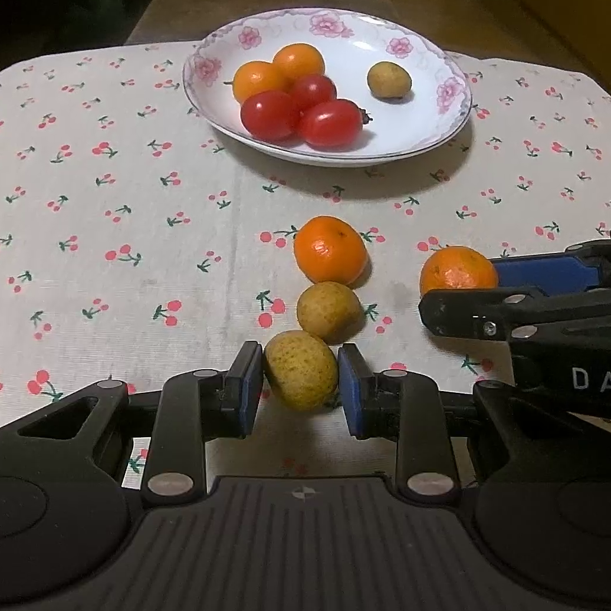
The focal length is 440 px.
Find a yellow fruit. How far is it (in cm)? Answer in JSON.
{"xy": [299, 361], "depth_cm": 14.4}
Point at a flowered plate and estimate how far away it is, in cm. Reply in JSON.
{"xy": [351, 42], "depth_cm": 32.0}
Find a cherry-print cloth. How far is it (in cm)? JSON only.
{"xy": [83, 234], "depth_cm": 21.5}
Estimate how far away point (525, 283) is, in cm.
17.2
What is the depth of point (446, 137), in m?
0.227
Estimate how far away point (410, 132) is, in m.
0.269
